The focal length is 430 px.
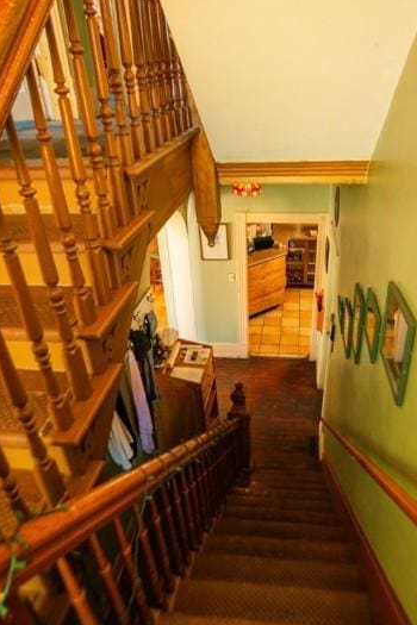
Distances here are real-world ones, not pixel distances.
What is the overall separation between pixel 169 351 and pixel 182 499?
2.91 m

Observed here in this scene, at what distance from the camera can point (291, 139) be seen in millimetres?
2345

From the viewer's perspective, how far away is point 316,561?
215 centimetres

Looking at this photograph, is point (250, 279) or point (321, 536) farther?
point (250, 279)

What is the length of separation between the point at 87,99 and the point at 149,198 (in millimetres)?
595

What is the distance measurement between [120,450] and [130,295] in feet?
4.88

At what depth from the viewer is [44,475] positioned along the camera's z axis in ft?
4.11

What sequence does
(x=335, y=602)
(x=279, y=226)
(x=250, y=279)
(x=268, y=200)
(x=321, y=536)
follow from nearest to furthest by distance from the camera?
(x=335, y=602), (x=321, y=536), (x=268, y=200), (x=250, y=279), (x=279, y=226)

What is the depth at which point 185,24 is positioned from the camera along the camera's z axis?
176 centimetres

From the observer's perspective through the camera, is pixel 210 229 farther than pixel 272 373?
No

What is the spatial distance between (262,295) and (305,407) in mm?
2723

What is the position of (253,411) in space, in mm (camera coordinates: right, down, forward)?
(599, 1323, 5563)

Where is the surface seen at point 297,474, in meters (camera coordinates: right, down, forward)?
(0.89, 1.63, 4.11)

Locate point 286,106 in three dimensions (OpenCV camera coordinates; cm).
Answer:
(37, -95, 210)

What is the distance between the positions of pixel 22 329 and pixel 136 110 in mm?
976

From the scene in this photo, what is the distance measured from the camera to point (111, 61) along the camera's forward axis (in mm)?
1626

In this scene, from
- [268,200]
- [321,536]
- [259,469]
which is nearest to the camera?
[321,536]

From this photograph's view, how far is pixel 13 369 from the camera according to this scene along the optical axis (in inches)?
45.0

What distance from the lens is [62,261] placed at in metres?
1.77

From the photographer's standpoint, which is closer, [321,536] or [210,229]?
[321,536]

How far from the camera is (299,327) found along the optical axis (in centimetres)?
743

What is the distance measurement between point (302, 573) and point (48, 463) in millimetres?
1418

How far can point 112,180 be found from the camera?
166 centimetres
